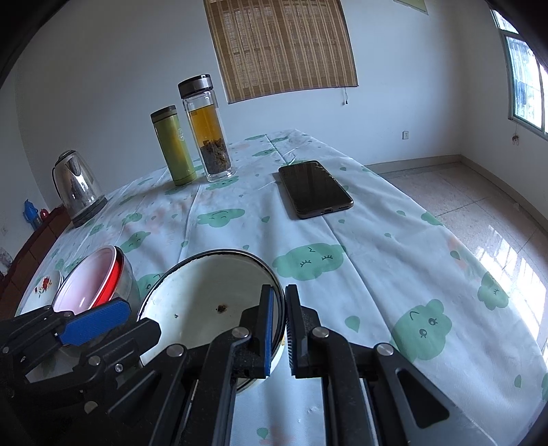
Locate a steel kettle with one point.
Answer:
(79, 189)

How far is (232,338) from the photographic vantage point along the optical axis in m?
0.074

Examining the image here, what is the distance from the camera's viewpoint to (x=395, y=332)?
12.4cm

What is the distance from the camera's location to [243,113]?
1.505m

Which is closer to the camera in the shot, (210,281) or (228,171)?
(210,281)

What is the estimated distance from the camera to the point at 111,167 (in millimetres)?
1453

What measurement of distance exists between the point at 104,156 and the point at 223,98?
122.3 cm

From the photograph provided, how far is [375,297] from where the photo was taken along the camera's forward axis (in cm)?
15.2

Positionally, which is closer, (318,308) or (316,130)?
(318,308)

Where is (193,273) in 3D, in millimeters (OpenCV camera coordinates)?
(-64, 29, 153)

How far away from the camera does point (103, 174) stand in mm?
1463

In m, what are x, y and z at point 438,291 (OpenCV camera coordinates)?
(0.139, 0.047, 0.137)

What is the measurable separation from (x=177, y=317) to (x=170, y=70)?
6.075ft

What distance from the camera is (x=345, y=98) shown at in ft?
4.984

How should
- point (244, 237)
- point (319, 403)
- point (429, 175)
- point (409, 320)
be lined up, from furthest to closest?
point (429, 175) > point (244, 237) > point (409, 320) > point (319, 403)

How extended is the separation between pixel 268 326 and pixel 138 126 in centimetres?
195.5

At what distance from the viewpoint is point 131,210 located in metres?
0.397

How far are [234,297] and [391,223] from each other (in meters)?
0.183
